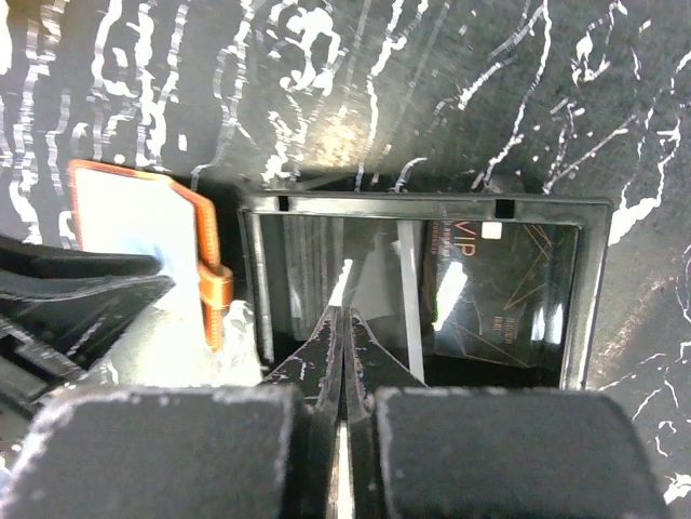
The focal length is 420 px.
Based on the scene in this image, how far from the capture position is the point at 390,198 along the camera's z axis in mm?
167

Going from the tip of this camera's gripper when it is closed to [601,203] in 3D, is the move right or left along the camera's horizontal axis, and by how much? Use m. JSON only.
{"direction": "right", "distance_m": 0.087}

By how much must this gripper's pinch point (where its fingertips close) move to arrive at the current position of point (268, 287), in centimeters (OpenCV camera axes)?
(-4.3, -0.7, 8.5)

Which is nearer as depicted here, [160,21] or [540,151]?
[540,151]

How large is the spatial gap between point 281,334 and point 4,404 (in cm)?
15.8

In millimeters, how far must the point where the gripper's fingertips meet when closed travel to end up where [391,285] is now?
107

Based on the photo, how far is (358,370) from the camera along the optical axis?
89 millimetres

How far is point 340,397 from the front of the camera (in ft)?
0.25

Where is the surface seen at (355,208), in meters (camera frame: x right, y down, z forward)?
(0.002, -0.023, 0.171)

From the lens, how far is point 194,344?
334 mm

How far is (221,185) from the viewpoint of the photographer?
0.923 ft

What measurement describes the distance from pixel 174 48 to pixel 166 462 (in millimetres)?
293

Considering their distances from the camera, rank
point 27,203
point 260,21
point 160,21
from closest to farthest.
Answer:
point 260,21, point 160,21, point 27,203

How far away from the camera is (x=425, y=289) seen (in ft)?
0.79

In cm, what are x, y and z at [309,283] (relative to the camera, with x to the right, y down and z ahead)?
(-2.5, 1.2, 26.1)

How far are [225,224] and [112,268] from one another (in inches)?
3.25

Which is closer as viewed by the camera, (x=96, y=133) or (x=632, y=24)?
(x=632, y=24)

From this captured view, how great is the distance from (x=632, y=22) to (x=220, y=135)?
8.90 inches

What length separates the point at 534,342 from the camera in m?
0.22

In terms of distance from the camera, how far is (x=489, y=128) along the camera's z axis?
0.712 ft

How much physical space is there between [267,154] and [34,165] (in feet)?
0.70

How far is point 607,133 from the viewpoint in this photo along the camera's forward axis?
200 mm

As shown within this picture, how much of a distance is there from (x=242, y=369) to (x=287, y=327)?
0.09 meters

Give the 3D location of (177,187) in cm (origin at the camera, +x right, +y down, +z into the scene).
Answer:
(-11.1, -4.9, 27.2)

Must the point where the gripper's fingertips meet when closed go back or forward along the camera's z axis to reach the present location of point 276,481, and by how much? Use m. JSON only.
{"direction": "back", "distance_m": 0.117}

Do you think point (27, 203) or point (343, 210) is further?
point (27, 203)

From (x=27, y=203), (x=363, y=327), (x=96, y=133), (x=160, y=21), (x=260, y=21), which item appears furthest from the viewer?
(x=27, y=203)
